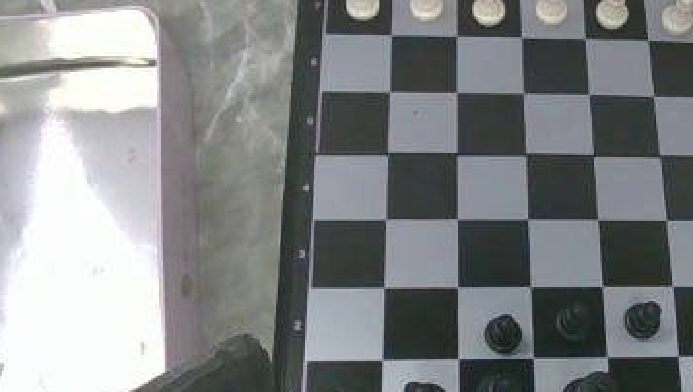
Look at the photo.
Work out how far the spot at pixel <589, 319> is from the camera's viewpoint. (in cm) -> Close to 34.2 cm.
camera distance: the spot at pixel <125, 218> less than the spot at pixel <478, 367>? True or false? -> False
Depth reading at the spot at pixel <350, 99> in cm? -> Roughly 40.4 cm.
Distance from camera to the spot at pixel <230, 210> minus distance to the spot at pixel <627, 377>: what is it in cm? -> Roughly 6.9 cm.
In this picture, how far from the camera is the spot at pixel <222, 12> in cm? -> It's 44.9 cm away.
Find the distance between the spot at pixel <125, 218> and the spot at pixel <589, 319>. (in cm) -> It's about 21.4 cm.
